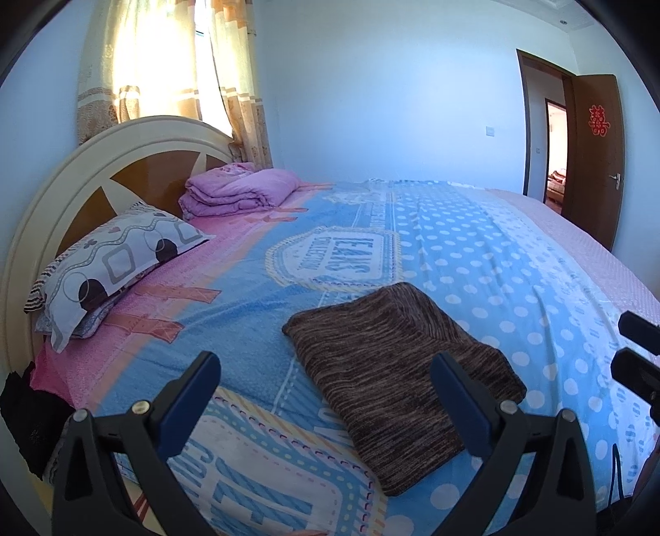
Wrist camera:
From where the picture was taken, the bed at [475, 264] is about 0.507 meters away.
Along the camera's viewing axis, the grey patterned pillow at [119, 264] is 0.461 meters out.
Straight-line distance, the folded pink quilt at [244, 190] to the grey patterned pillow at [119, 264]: 0.653 meters.
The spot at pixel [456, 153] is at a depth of 1.907 meters.
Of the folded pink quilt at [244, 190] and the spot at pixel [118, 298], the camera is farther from the folded pink quilt at [244, 190].
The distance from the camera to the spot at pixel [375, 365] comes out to 0.271 meters.
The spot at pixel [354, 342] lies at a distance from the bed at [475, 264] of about 0.392 meters.
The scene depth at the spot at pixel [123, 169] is 0.685 meters.
